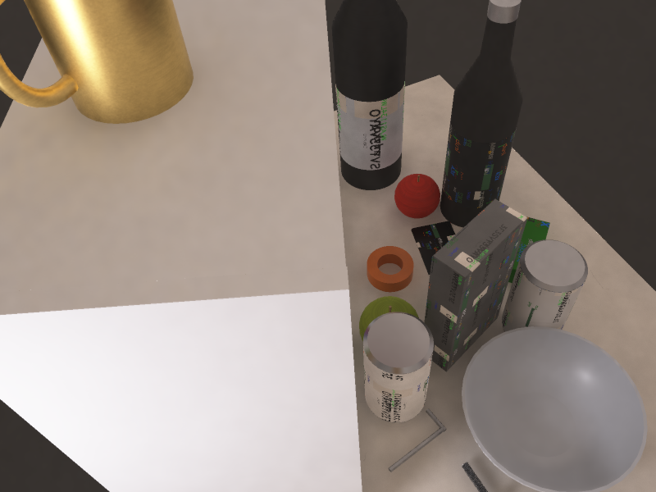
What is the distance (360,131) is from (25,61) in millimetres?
2156

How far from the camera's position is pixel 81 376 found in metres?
0.306

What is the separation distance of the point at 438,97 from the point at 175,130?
0.707 metres

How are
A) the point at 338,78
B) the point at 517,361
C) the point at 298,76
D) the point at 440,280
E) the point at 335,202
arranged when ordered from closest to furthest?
the point at 335,202, the point at 298,76, the point at 440,280, the point at 517,361, the point at 338,78

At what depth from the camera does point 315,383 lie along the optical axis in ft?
1.062

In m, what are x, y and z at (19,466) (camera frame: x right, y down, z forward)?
(-0.707, 0.504, 1.354)

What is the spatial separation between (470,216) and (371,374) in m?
0.298

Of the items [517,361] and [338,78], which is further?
[338,78]

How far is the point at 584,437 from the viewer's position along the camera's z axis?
601mm

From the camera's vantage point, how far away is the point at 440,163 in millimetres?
867

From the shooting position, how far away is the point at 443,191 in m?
0.781

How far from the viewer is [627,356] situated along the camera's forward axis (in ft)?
2.161

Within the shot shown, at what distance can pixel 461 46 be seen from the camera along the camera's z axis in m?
2.265

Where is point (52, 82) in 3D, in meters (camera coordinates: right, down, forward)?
(-0.170, -0.101, 0.366)

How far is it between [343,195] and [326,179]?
0.544m

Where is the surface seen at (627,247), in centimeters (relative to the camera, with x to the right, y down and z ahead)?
(82.4, 0.3, 162.7)

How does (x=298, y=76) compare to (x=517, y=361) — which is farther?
(x=517, y=361)

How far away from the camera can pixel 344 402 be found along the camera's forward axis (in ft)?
1.131

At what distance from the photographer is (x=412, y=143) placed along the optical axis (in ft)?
2.943

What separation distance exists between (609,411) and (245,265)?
490mm

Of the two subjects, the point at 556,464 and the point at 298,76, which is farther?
the point at 556,464

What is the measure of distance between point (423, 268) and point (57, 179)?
517mm

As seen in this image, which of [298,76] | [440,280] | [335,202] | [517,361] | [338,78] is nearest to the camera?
[335,202]
